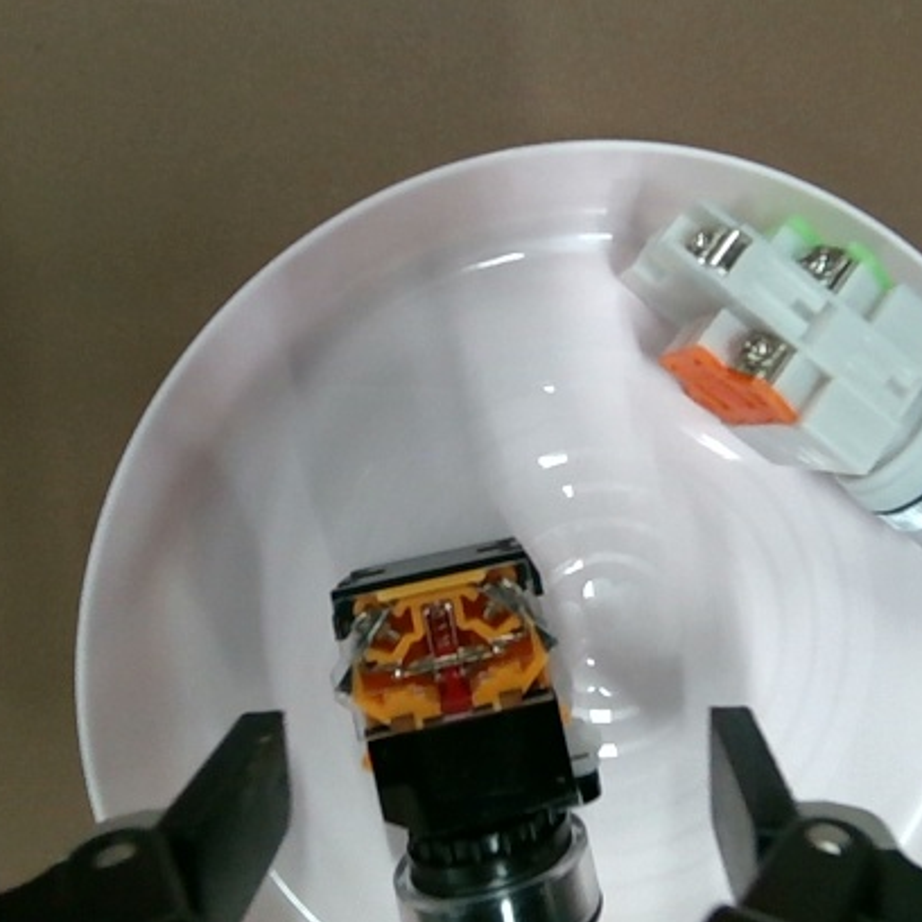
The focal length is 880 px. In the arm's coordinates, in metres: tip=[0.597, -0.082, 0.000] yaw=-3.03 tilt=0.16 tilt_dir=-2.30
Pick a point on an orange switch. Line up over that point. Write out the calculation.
Orange switch: pixel (459, 690)
Where the gripper would land: (497, 737)
Offset right in the image: about -0.006 m
Offset up in the image: about 0.016 m
Image right, in the arm's axes = (cos(yaw), sin(yaw)) = (cos(-3.03), sin(-3.03)) = (-0.994, -0.111)
Image up, in the arm's axes = (-sin(yaw), cos(yaw)) = (0.111, -0.994)
Move = offset right * image right + offset up * image up = -0.006 * (-0.994, -0.111) + 0.016 * (0.111, -0.994) = (0.008, -0.015) m
Target = tip + move = (0.597, -0.082) + (0.008, -0.015) = (0.605, -0.097) m
Distance to move = sqrt(0.008^2 + (-0.015)^2) = 0.017 m
Lined up before the move (within 0.02 m)? 0.017 < 0.02, so yes
